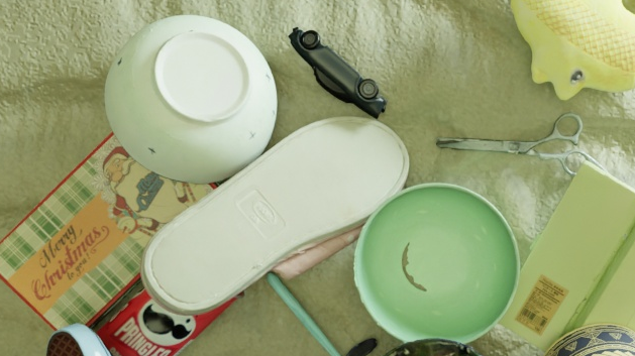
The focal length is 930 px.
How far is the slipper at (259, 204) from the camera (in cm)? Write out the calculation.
Edge pixels: (144, 283), (399, 137)
Real span across the line of sight: about 26.8 cm
Span in the image = sqrt((399 - 144)^2 + (283 - 137)^2) = 294 px
Depth = focal length * real span / span in the image = 930 * 26.8 / 294 = 84.8 cm
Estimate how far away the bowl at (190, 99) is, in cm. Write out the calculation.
Edge pixels: (103, 99), (277, 99)
Real span across the line of sight: about 15.4 cm
Span in the image = 277 - 103 = 174 px
Depth = focal length * real span / span in the image = 930 * 15.4 / 174 = 82.3 cm
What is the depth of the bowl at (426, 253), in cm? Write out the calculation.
Edge pixels: (353, 262), (520, 263)
Real span across the line of sight: about 15.7 cm
Span in the image = sqrt((520 - 353)^2 + (263 - 262)^2) = 167 px
Depth = focal length * real span / span in the image = 930 * 15.7 / 167 = 87.4 cm
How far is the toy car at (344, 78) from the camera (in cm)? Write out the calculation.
Edge pixels: (290, 34), (382, 113)
Real span across the line of sight: about 11.3 cm
Span in the image = sqrt((382 - 290)^2 + (113 - 34)^2) = 121 px
Depth = focal length * real span / span in the image = 930 * 11.3 / 121 = 86.9 cm
